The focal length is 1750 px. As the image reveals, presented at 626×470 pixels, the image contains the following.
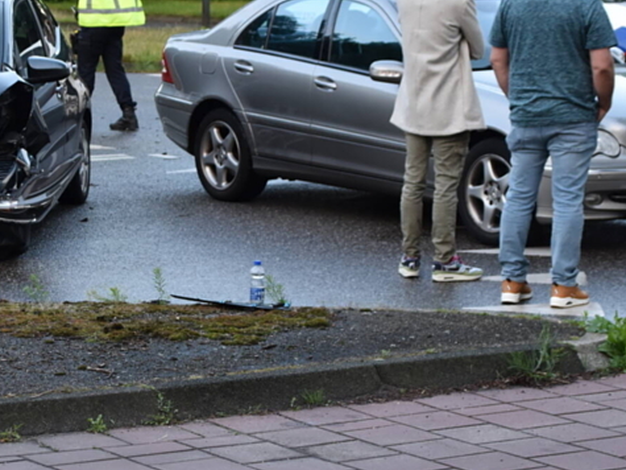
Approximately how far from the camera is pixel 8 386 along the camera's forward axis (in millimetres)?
6454

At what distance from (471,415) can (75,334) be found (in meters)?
1.83

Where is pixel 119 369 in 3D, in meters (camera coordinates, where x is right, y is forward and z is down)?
(-0.75, 6.80, 0.52)

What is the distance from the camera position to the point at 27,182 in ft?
33.7

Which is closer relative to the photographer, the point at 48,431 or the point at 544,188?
the point at 48,431

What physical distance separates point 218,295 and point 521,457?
364 centimetres

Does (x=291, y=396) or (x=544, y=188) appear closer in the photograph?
(x=291, y=396)

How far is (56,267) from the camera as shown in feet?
33.6

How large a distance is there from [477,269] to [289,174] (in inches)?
108

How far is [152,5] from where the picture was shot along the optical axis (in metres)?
41.9

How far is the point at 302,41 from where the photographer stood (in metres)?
12.1

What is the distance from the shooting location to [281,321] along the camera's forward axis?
7.79m

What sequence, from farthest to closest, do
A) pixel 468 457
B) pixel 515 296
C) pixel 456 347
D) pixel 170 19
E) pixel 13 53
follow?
pixel 170 19, pixel 13 53, pixel 515 296, pixel 456 347, pixel 468 457

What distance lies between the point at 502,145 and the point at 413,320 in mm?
3064

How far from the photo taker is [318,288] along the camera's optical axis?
9.64m

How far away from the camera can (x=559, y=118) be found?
8660 mm

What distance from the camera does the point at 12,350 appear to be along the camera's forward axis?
708cm

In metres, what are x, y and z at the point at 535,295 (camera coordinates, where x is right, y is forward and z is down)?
(1.20, 9.40, 0.32)

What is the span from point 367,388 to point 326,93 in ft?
16.7

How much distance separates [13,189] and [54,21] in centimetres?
329

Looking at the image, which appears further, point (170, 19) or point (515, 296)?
point (170, 19)

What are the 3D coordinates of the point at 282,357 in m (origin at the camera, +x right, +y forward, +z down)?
(-0.12, 7.09, 0.50)

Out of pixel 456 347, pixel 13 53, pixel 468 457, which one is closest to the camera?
pixel 468 457
